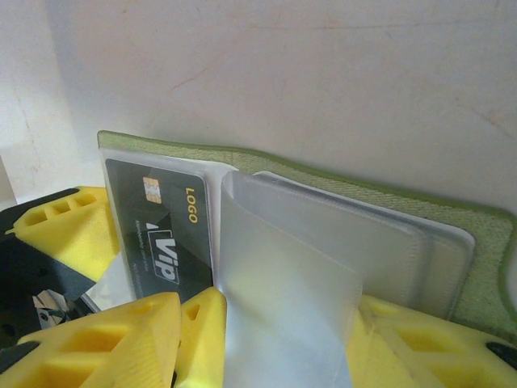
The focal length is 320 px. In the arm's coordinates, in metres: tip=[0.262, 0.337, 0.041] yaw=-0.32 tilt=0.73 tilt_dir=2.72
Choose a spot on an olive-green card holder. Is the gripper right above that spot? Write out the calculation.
Olive-green card holder: at (479, 242)
Where the gripper would land: (302, 274)
Error right in the picture: about 0.044 m
Error up in the picture: about 0.028 m
Picture right, in the arm's axes = (cos(yaw), sin(yaw)) = (cos(-0.32), sin(-0.32)) = (0.949, -0.315)
Picture up, in the arm's axes = (-sin(yaw), cos(yaw)) = (0.315, 0.949)
Move = error right * picture right + error up * picture up = 0.044 * (0.949, -0.315) + 0.028 * (0.315, 0.949) = (0.051, 0.013) m
Goal = tip + move = (0.262, 0.337) + (0.051, 0.013) = (0.313, 0.350) m
Length of the move = sqrt(0.051^2 + 0.013^2) = 0.053 m
Lined up (within 0.02 m)? 0.053 >= 0.02, so no
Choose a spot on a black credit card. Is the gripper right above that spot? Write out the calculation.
Black credit card: at (161, 234)
Where the gripper would land: (302, 274)
Error right in the picture: about -0.064 m
Error up in the picture: about -0.003 m
Picture right, in the arm's axes = (cos(yaw), sin(yaw)) = (cos(-0.32), sin(-0.32)) = (0.949, -0.315)
Picture up, in the arm's axes = (-sin(yaw), cos(yaw)) = (0.315, 0.949)
Move = error right * picture right + error up * picture up = -0.064 * (0.949, -0.315) + (-0.003) * (0.315, 0.949) = (-0.062, 0.017) m
Goal = tip + move = (0.262, 0.337) + (-0.062, 0.017) = (0.200, 0.354) m
Length of the move = sqrt((-0.062)^2 + 0.017^2) = 0.064 m
Lined up (within 0.02 m)? 0.064 >= 0.02, so no
